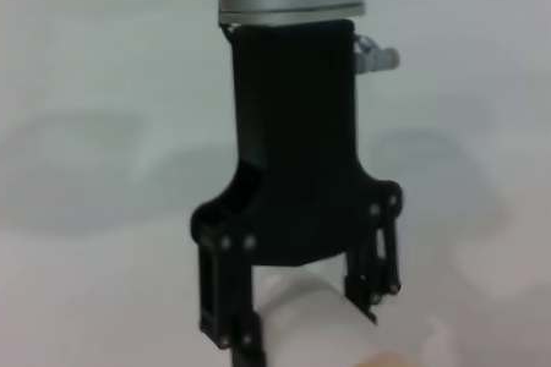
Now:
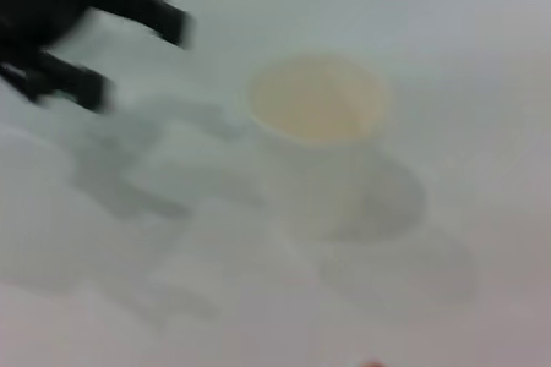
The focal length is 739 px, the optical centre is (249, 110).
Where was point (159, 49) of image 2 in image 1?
hidden
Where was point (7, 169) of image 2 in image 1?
[83, 188]
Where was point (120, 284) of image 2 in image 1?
[180, 318]
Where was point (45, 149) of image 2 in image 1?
[122, 174]
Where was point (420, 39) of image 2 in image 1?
[510, 115]
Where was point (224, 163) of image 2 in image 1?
hidden
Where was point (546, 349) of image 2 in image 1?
out of view
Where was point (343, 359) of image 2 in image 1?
out of view
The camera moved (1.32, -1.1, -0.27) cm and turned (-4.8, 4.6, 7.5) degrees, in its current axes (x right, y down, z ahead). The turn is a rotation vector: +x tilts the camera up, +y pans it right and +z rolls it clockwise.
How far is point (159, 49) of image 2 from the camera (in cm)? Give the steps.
Match in image 1: hidden, so can't triangulate
Estimated depth ≈ 55.0 cm
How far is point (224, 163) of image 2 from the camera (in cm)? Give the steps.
Match in image 1: hidden, so can't triangulate
Estimated depth ≈ 45.7 cm
